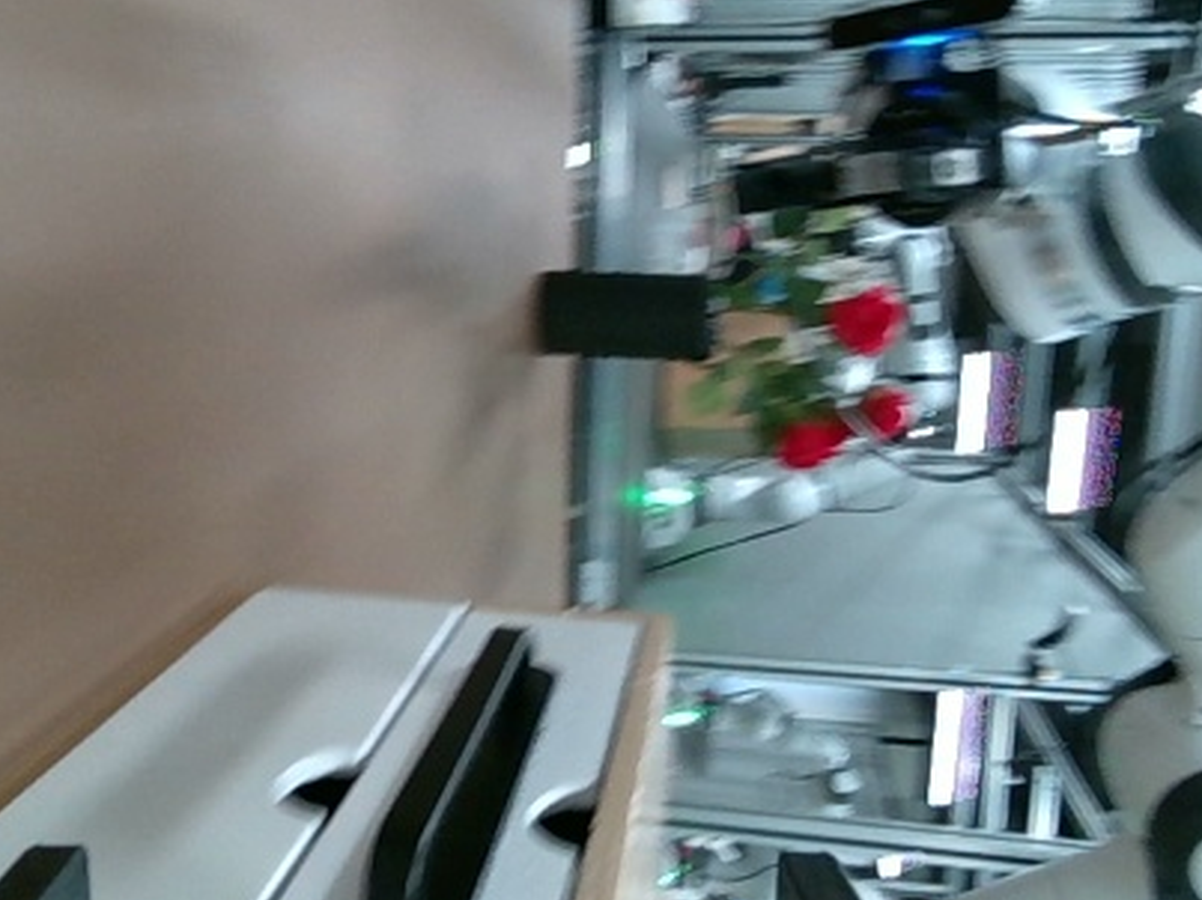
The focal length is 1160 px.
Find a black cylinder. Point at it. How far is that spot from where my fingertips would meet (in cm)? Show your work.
Where the fingertips would meet: at (437, 873), depth ≈ 16.4 cm
Black cylinder: at (598, 317), depth ≈ 124.0 cm
Forward = object depth - fingertip depth = 124.0 - 16.4 = 107.6 cm
Right of the fingertips ≈ 10.4 cm
Down from the fingertips ≈ -19.0 cm
Distance = sqrt(forward^2 + right^2 + down^2) = sqrt(107.6^2 + 10.4^2 + (-19.0)^2) = 109.8 cm
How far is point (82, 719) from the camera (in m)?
0.429
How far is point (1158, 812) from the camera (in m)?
0.762
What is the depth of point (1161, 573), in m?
0.729
